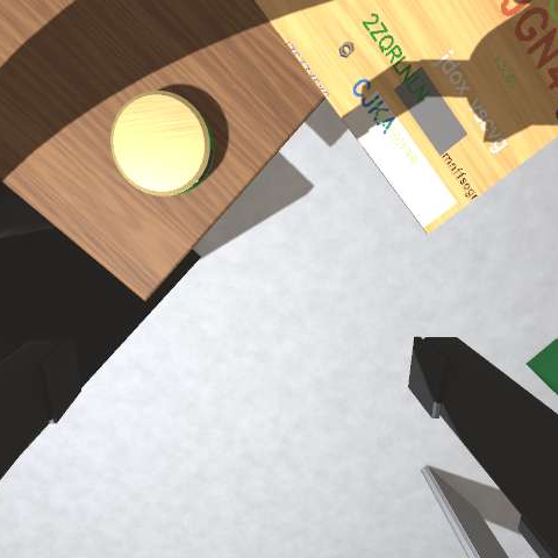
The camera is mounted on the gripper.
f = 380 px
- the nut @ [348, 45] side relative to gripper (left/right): Right.
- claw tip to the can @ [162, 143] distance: 26.1 centimeters.
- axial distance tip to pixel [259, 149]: 27.0 centimeters.
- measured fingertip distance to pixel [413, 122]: 31.6 centimeters.
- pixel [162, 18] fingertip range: 34.0 centimeters.
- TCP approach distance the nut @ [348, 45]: 26.2 centimeters.
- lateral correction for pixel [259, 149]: 1.4 centimeters to the right.
